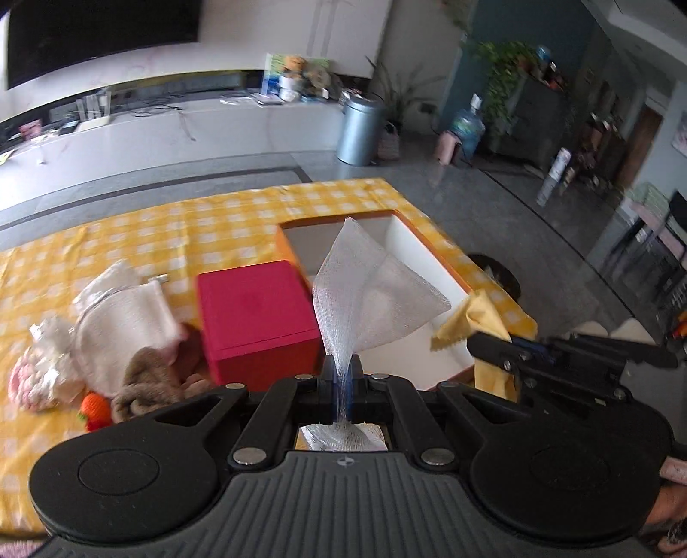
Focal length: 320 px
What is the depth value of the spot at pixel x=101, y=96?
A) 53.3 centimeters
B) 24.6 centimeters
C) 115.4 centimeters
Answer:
C) 115.4 centimeters
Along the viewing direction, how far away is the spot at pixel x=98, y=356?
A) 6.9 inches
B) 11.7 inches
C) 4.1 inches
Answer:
B) 11.7 inches
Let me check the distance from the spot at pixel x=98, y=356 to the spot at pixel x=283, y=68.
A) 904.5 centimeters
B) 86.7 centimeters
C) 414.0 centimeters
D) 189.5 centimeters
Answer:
D) 189.5 centimeters
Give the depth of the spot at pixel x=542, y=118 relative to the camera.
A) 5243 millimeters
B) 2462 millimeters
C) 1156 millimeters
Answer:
B) 2462 millimeters
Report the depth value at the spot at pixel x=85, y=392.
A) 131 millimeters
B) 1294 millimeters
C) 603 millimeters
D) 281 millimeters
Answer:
D) 281 millimeters
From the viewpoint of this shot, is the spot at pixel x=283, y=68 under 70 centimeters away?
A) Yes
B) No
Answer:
B) No
